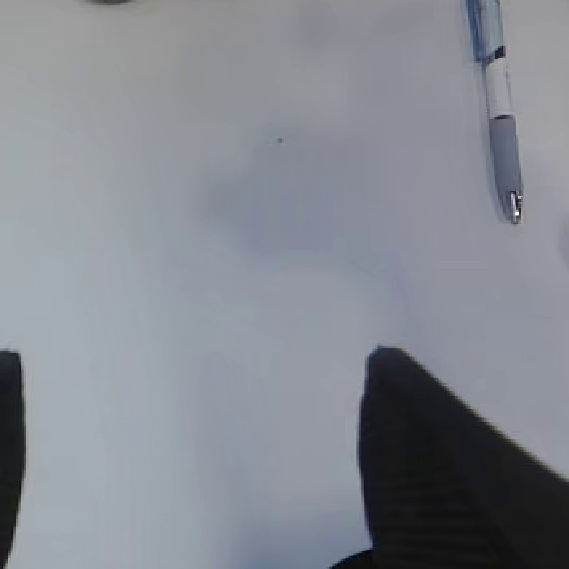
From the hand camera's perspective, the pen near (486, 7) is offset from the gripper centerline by 1.7cm up.
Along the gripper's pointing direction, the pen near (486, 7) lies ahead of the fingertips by 33.0cm.
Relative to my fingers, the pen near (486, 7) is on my right.
